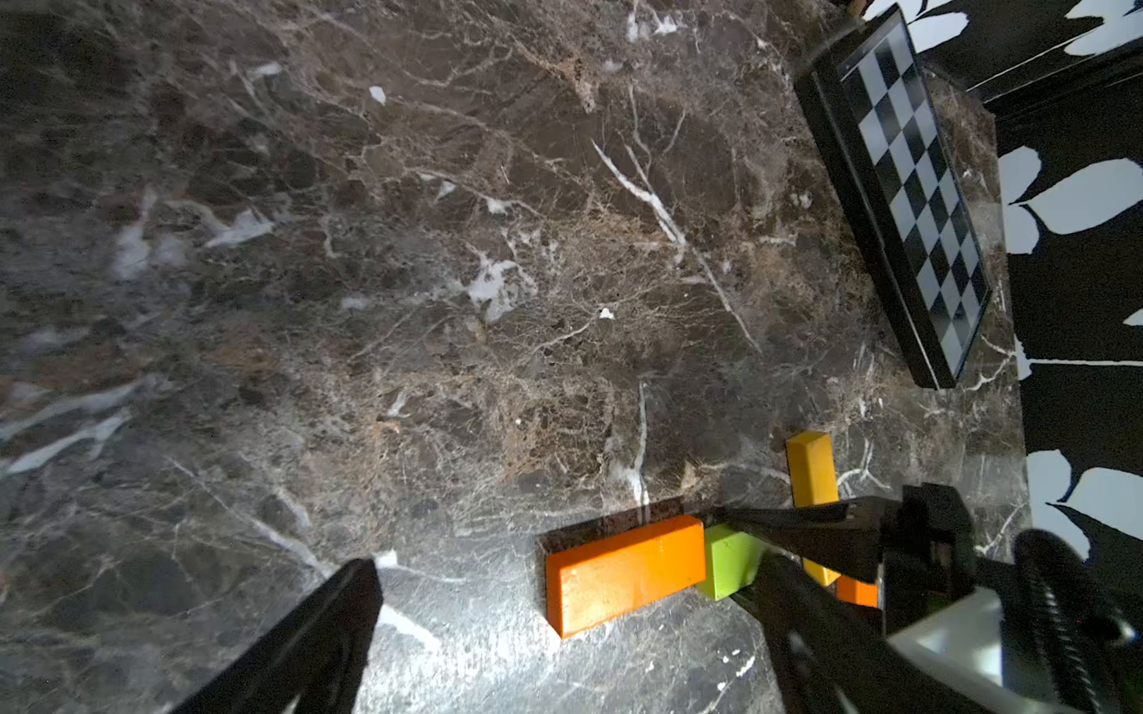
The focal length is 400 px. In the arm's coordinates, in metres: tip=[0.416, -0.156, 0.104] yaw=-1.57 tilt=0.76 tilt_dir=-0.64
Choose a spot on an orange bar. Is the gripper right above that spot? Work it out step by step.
Orange bar: pixel (625, 571)
Where the gripper would land: (463, 496)
Offset right in the picture ≈ 0.074 m
Offset up in the picture ≈ -0.038 m
Picture right, in the arm's axes = (cos(yaw), sin(yaw)) = (cos(-1.57), sin(-1.57)) = (0.001, -1.000)
Picture up, in the arm's axes = (-sin(yaw), cos(yaw)) = (1.000, 0.001)
Move = offset right * picture right + offset up * picture up = 0.074 * (0.001, -1.000) + (-0.038) * (1.000, 0.001) = (-0.038, -0.074) m
New position = tip + move = (0.416, -0.156) + (-0.038, -0.074) = (0.378, -0.230) m
Distance to move = sqrt((-0.038)^2 + (-0.074)^2) = 0.083 m
Lined up (within 0.02 m)? 0.083 >= 0.02, so no
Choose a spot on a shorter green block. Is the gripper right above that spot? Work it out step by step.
Shorter green block: pixel (736, 551)
Where the gripper would land: (463, 496)
Offset right in the picture ≈ 0.150 m
Offset up in the picture ≈ -0.042 m
Picture right, in the arm's axes = (cos(yaw), sin(yaw)) = (cos(-1.57), sin(-1.57)) = (0.001, -1.000)
Picture up, in the arm's axes = (-sin(yaw), cos(yaw)) = (1.000, 0.001)
Move = offset right * picture right + offset up * picture up = 0.150 * (0.001, -1.000) + (-0.042) * (1.000, 0.001) = (-0.042, -0.150) m
New position = tip + move = (0.416, -0.156) + (-0.042, -0.150) = (0.374, -0.306) m
Distance to move = sqrt((-0.042)^2 + (-0.150)^2) = 0.156 m
Lined up (within 0.02 m)? 0.156 >= 0.02, so no
